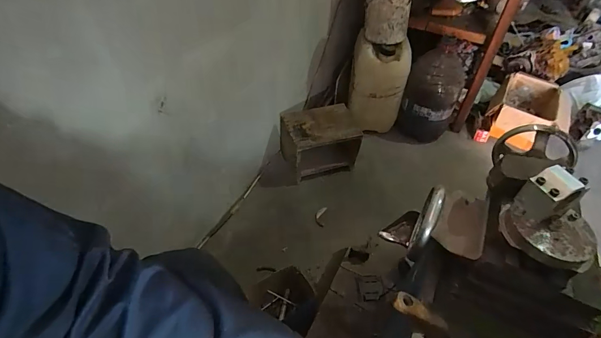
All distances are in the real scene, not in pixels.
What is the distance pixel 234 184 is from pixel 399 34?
2.883ft

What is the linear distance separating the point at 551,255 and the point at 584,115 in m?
1.613

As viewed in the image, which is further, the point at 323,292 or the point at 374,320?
the point at 323,292

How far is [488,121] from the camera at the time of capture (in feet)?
5.155

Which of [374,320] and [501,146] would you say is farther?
[374,320]

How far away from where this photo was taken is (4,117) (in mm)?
525

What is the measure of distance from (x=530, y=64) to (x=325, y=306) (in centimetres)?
169.9

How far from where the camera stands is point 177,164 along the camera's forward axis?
1079mm

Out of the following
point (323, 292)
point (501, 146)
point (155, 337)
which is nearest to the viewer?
point (155, 337)

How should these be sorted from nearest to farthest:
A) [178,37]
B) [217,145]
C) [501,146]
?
[501,146]
[178,37]
[217,145]

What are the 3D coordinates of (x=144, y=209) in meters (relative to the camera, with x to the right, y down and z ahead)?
(-0.501, 0.132, 1.106)

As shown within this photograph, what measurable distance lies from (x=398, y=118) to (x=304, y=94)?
457 millimetres

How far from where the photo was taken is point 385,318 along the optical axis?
2.824 ft

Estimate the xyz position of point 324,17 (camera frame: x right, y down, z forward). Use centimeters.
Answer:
(11.2, -69.1, 152.6)

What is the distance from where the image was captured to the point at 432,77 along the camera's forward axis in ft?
4.581

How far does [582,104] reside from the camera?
1.627 metres

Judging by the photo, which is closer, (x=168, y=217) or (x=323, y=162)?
(x=168, y=217)

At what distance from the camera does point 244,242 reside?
124.9cm

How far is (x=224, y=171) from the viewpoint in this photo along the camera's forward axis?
1176 mm

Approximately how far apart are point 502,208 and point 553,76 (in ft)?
5.677

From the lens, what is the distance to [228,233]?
49.45 inches

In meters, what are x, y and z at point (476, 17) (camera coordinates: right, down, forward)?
(0.859, -0.735, 1.586)

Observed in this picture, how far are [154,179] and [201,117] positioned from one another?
267 mm
